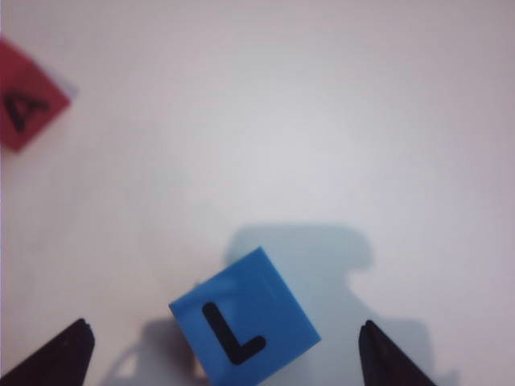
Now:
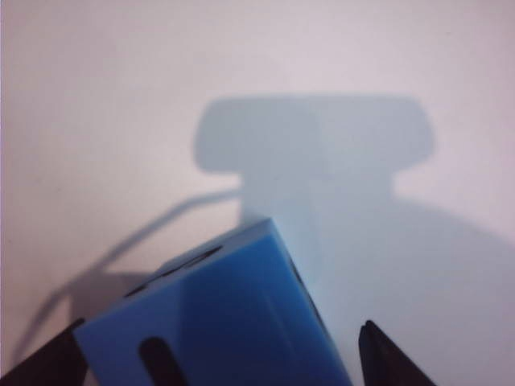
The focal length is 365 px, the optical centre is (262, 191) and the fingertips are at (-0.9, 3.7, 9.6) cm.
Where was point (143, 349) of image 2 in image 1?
[205, 310]
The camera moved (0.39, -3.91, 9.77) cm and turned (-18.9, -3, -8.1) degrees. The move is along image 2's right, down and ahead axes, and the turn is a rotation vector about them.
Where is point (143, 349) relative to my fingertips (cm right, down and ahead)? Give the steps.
Same point in image 1: (205, 310)
Lens distortion: small
Corrected for the turn = (205, 310) rotated by (18.9, 3, 8.1) degrees = (220, 178)
Parallax in y = 178 − 349 = -171 px
Pixels from centre = 178 − 191 = -13 px
Depth = (focal length × move down − pixels from centre × move ahead) ÷ parallax = (365 × (-3.91) − (-13) × 9.77) ÷ (-171) = (-1427.15 − (-127.01)) ÷ (-171) = -1300.14 ÷ (-171) = 7.6 cm
Right of the camera = (x − centre x) × depth ÷ focal length = (143 − 262) × 7.6 ÷ 365 = -2.5 cm
Down from the camera = (y − centre y) × depth ÷ focal length = (349 − 191) × 7.6 ÷ 365 = 3.3 cm
Offset = (right, down, depth) − fingertips = (-2.5, 3.3, 7.6) − (-0.9, 3.7, 9.6) = (-1.6, -0.4, -2.0) cm
Between the fingers? maybe
